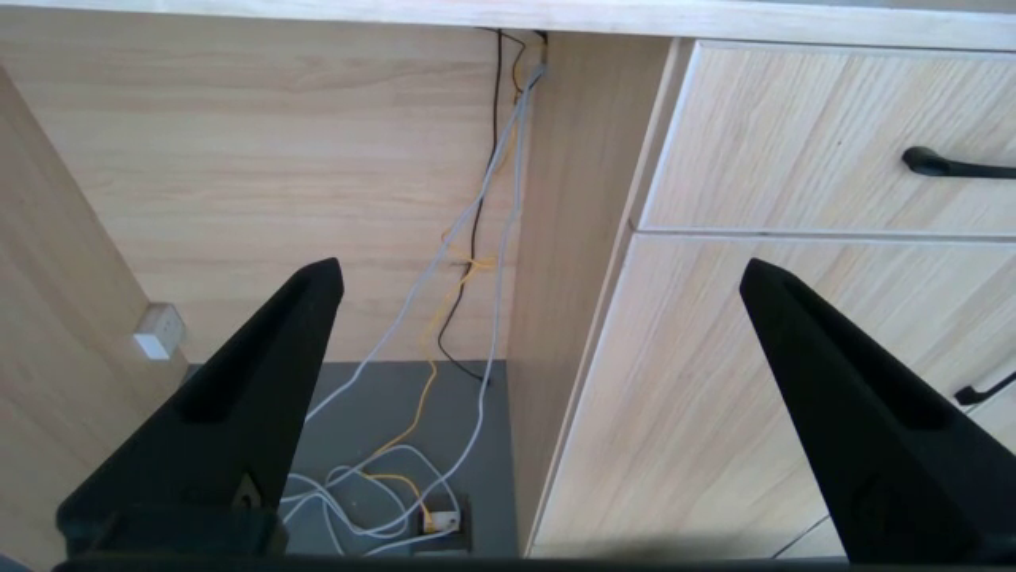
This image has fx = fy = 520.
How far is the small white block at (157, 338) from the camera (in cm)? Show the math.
True span ≈ 10.9 cm
Edges: (149, 356), (173, 307)
Span in pixels = √((173 − 149)² + (356 − 307)²) = 55 px
Distance = focal length × true span ÷ span in pixels = 520 × 10.9 ÷ 55 = 103.1 cm
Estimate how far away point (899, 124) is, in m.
0.319
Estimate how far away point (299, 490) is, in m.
1.062
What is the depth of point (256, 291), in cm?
110.1
